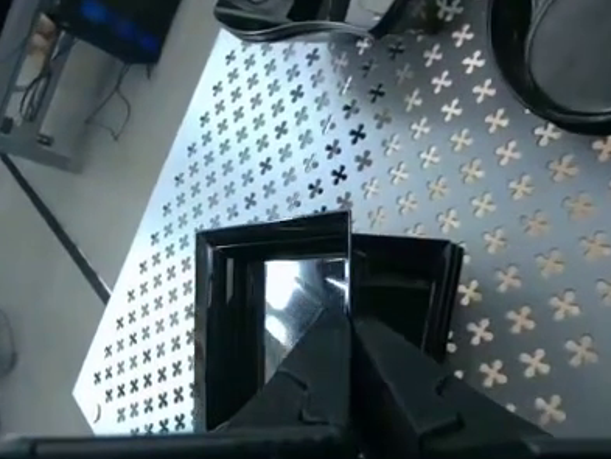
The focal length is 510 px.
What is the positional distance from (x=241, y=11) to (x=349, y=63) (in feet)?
0.143

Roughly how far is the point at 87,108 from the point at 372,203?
2680 millimetres

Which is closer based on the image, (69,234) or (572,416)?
(572,416)

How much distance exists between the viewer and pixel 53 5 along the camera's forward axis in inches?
79.28

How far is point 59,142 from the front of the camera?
103.87 inches

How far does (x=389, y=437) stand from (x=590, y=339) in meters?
0.069

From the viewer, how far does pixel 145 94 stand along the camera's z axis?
2.200m

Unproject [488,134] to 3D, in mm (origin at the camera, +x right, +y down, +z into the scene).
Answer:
(53, -27, 145)

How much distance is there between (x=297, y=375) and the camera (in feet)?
0.239

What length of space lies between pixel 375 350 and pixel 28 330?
267.7 cm

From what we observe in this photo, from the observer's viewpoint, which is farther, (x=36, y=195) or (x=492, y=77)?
(x=36, y=195)

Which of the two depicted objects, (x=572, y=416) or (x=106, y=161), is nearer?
(x=572, y=416)

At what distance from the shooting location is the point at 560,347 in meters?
0.120

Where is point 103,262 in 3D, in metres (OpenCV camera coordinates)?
(-0.830, 0.135, 2.067)

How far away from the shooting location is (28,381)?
2240 millimetres

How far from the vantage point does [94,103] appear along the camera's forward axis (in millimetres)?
2497

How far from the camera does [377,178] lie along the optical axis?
169mm
